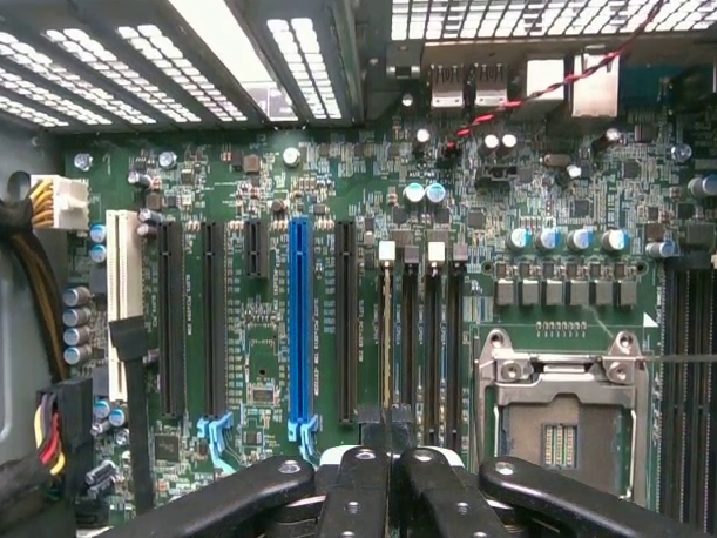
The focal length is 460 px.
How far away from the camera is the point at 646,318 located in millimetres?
206

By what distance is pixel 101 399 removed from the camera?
0.719 ft

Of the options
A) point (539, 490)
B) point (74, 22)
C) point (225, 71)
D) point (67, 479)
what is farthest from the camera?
point (67, 479)

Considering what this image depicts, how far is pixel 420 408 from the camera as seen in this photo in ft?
0.69

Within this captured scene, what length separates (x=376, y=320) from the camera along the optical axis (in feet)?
0.70

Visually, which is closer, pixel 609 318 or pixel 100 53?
pixel 100 53

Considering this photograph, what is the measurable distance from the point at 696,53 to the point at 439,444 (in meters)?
0.19

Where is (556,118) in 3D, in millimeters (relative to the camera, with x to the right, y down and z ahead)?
(82, -63, 192)

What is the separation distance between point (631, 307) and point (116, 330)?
0.23 meters

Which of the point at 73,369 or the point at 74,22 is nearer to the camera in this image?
the point at 74,22

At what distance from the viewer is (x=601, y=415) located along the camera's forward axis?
20.5 cm

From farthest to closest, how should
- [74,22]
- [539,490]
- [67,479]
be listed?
1. [67,479]
2. [74,22]
3. [539,490]

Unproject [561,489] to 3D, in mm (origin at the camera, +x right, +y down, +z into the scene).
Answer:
(41, 44, 93)

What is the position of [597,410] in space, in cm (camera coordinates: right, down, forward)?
(10.7, 6.3, 20.5)

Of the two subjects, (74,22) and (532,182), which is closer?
(74,22)

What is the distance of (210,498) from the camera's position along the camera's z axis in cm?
8.7

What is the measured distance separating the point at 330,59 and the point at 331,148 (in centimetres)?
7.3

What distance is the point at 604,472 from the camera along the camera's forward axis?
20.6 centimetres

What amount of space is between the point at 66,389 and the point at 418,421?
16.0cm

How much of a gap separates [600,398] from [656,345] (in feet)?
0.12

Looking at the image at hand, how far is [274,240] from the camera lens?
215 mm

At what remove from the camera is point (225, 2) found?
0.359 ft
